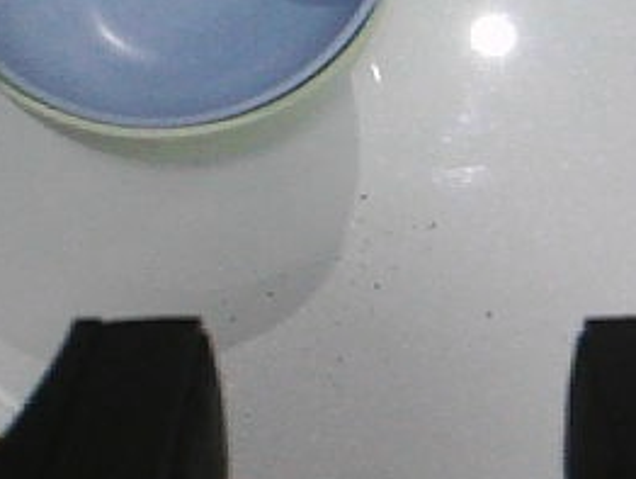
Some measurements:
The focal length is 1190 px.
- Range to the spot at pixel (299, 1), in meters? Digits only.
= 0.370
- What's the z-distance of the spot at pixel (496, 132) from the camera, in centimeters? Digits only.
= 38.5
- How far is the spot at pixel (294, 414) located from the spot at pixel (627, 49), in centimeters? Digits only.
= 16.5
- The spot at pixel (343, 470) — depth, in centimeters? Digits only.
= 34.6
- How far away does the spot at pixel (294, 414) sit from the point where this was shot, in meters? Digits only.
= 0.352
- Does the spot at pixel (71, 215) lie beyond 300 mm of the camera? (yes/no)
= yes
